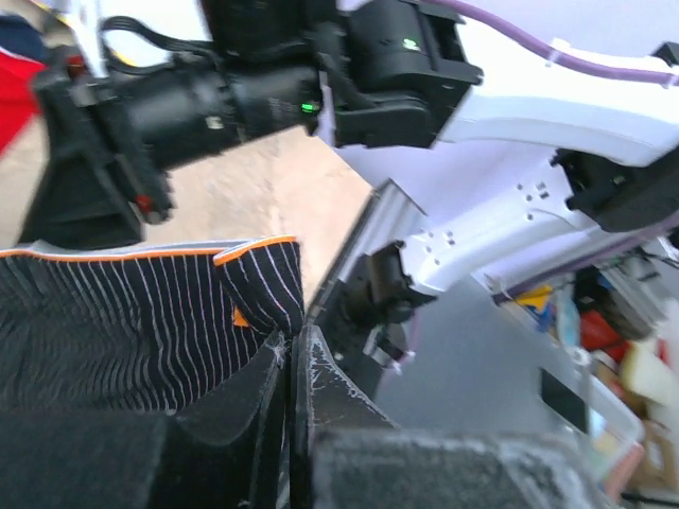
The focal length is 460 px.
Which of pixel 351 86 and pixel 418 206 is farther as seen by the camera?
pixel 418 206

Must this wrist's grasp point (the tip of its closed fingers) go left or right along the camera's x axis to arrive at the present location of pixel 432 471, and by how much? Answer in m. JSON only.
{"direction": "right", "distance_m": 0.019}

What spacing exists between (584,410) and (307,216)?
2.204 ft

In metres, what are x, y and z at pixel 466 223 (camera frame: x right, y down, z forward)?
(0.133, -0.033, 0.486)

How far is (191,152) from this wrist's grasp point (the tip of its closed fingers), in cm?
15.3

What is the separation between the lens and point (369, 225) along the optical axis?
29.97 inches

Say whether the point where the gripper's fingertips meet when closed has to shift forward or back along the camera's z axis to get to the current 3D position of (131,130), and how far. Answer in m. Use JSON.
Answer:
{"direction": "forward", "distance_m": 0.083}

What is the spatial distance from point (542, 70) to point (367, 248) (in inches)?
18.61

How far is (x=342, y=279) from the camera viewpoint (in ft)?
2.212

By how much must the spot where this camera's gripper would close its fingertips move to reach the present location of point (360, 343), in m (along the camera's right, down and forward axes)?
(0.041, 0.095, 0.481)

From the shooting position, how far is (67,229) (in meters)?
0.262

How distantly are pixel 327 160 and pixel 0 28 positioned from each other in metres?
0.466

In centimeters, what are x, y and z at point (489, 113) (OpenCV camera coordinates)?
(9.0, -8.4, 27.6)

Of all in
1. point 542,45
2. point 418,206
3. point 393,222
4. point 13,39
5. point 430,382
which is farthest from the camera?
point 418,206

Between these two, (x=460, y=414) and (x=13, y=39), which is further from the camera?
(x=460, y=414)

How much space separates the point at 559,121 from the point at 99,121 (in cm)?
27.3

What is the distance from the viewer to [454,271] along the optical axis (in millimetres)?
500

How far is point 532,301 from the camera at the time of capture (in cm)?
93.3

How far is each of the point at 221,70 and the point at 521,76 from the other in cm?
17.2

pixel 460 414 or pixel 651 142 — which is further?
pixel 460 414

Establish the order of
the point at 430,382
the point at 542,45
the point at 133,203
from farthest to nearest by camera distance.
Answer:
the point at 430,382 > the point at 542,45 > the point at 133,203

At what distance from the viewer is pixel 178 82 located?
23.5cm

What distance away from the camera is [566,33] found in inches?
23.10

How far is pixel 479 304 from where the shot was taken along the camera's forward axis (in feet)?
2.778

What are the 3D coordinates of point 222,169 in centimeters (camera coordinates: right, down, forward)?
(-16.3, -11.9, 62.9)

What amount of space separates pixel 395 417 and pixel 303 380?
558 millimetres

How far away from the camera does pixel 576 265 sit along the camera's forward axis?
2.548ft
